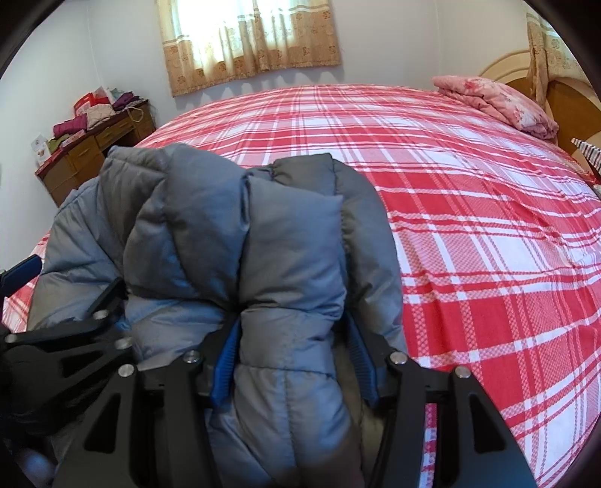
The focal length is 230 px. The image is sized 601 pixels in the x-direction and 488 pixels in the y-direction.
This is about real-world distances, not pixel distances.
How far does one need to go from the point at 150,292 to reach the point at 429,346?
0.15 meters

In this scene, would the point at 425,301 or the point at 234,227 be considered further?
the point at 425,301

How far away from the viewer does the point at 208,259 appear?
9.2 cm

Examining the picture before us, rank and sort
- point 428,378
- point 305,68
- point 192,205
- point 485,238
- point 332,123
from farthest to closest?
point 305,68 > point 332,123 > point 485,238 > point 192,205 > point 428,378

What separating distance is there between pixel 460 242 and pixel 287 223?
0.14 metres

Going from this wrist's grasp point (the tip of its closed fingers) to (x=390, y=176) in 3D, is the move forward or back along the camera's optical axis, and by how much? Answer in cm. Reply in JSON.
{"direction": "forward", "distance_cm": 8.3}

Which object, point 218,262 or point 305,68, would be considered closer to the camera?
point 218,262

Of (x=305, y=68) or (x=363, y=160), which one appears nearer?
(x=363, y=160)

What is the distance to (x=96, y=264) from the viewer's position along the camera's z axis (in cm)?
11.5

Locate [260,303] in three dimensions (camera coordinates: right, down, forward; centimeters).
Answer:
(-1.3, 1.9, 9.1)

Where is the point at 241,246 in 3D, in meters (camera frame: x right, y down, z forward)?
(-0.021, -0.004, 0.091)

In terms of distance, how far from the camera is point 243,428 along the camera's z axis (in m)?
0.06

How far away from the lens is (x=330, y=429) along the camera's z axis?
6.2 cm

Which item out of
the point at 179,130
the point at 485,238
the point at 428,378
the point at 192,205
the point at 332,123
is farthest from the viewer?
the point at 179,130

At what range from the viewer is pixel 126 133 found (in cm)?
136.9

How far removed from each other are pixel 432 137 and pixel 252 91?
1871 mm

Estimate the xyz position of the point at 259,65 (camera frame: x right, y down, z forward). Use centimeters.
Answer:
(-26.4, -152.4, 134.2)

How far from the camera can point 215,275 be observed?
9.5 centimetres

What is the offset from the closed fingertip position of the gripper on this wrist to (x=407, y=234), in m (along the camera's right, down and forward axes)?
(0.084, -0.053, 0.026)

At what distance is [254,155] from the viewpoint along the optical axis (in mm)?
300

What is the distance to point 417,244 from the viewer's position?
14.7cm

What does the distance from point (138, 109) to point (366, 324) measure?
2.38 meters

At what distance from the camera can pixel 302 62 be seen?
1.34 meters

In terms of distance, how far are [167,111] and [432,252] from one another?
2.44m

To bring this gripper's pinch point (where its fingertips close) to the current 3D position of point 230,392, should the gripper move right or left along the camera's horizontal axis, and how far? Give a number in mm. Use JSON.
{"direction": "left", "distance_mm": 24}

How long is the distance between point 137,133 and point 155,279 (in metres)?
2.21

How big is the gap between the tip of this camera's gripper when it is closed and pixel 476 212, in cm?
18.9
